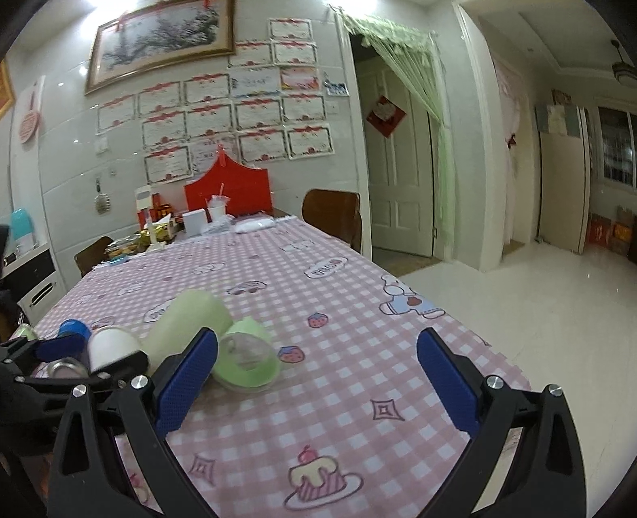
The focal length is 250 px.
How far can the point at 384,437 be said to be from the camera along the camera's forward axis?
149mm

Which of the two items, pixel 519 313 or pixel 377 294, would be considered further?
pixel 519 313

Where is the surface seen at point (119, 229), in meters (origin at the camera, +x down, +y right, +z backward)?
(-0.169, -1.119, -1.076)

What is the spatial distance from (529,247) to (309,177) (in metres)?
2.712

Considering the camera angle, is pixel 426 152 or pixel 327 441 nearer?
pixel 327 441

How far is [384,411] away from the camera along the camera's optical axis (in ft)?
0.565

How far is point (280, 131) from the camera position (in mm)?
1269

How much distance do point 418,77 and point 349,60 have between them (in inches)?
23.16

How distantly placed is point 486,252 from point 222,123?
6.952 feet

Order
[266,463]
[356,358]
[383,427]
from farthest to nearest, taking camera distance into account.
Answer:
1. [356,358]
2. [383,427]
3. [266,463]

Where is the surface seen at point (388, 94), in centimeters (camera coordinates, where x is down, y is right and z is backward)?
(-150.7, 64.1, -186.9)

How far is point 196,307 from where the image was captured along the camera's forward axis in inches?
8.83

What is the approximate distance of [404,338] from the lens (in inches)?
10.05

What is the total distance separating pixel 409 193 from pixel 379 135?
618 mm

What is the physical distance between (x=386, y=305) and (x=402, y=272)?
185.0 centimetres

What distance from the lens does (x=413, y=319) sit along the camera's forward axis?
11.15 inches

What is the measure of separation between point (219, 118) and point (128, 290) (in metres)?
1.070

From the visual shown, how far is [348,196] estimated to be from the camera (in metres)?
0.819

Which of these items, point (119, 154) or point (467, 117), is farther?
point (467, 117)

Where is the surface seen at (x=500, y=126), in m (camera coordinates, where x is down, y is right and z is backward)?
(-1.052, 1.445, -1.377)

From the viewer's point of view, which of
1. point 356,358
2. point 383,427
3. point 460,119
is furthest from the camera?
point 460,119

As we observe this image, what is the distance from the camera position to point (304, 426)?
0.550 ft

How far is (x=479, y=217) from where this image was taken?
171.8cm
